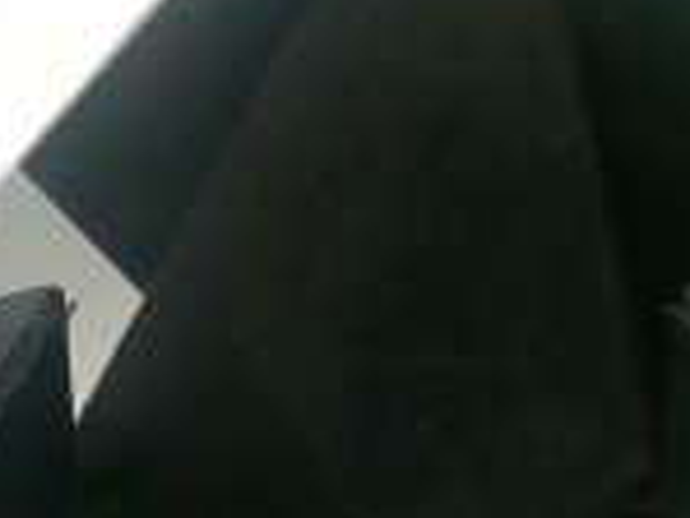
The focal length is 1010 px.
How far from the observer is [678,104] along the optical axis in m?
0.146

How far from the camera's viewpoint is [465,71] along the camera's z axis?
0.164m

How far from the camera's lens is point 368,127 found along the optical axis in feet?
0.546

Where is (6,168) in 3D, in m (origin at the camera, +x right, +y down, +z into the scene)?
(-0.073, -0.019, 0.214)

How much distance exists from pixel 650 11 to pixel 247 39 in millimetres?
76

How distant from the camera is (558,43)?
159 millimetres

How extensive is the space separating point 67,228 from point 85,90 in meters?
0.035

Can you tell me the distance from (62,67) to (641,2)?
126 millimetres

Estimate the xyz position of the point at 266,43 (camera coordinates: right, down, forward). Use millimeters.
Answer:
(-15, -41, 192)

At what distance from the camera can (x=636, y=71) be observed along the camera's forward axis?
0.496 feet

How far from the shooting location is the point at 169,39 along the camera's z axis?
0.682 feet

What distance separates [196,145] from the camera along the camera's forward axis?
0.188 m

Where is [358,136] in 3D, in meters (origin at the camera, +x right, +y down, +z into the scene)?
(0.002, -0.020, 0.167)

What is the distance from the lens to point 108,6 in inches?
8.83

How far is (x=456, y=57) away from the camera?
0.545ft
